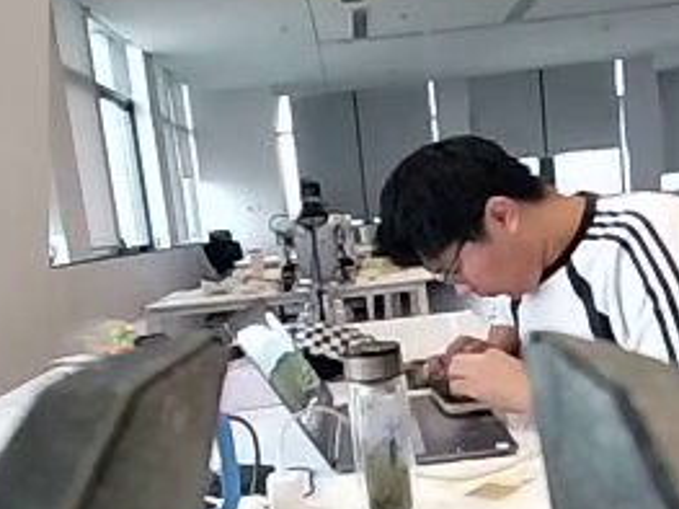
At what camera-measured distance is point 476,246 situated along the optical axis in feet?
3.684

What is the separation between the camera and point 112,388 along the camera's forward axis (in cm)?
7.4

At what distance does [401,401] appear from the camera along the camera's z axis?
2.672ft

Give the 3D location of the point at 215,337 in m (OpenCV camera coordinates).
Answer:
(-0.015, 0.010, 0.095)

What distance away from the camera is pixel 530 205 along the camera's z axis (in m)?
1.135

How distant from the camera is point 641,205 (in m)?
1.060

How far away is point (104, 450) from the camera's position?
2.62 inches

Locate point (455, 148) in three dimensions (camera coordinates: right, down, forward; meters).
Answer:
(0.167, -0.150, 1.137)

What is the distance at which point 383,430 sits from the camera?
805mm

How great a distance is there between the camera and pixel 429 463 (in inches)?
38.59

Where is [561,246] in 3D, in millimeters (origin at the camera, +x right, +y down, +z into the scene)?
(324, -10, 1141)

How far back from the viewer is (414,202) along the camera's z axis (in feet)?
3.701
